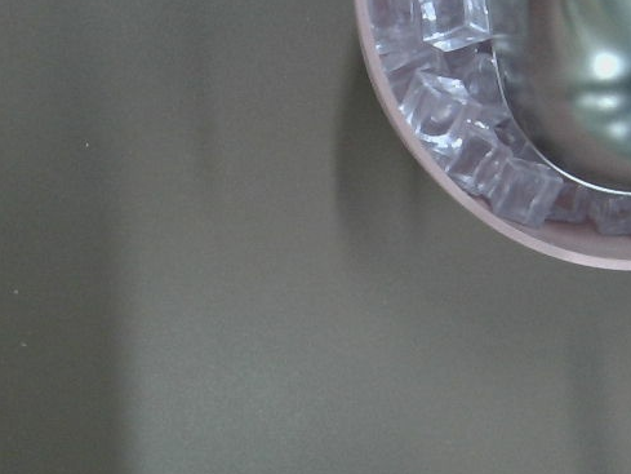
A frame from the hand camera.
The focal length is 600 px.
Relative to the camera, pixel [489, 14] sits at a depth of 22.3 cm.
The distance from the camera to pixel [601, 350] is 31.2 cm.
Of pixel [598, 156] and pixel [565, 345], the more remote from the camera is pixel [565, 345].
The direct distance between pixel [252, 32] and pixel [565, 345] works out to 22.1 cm.
The distance separating pixel [598, 156] and pixel [489, 14] is roughly 6.7 cm.
In this photo, of pixel [361, 12] and pixel [141, 293], the one closer to the camera is pixel [361, 12].
